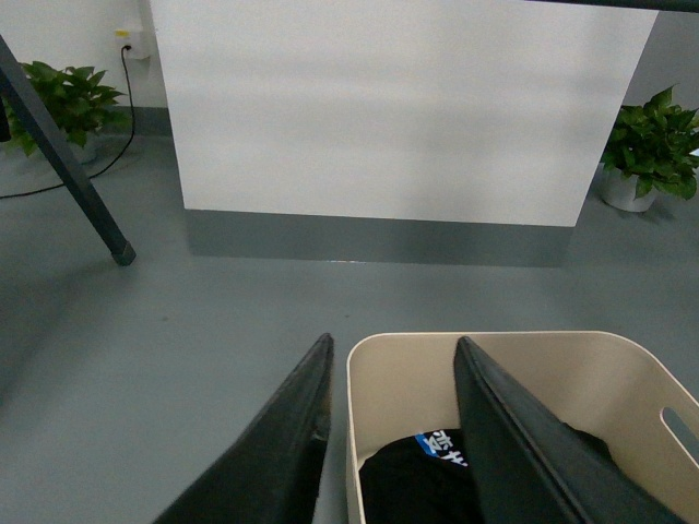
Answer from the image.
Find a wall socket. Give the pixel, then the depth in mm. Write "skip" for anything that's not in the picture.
[123, 40], 1433 mm
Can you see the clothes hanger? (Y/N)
N
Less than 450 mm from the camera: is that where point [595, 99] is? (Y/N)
N
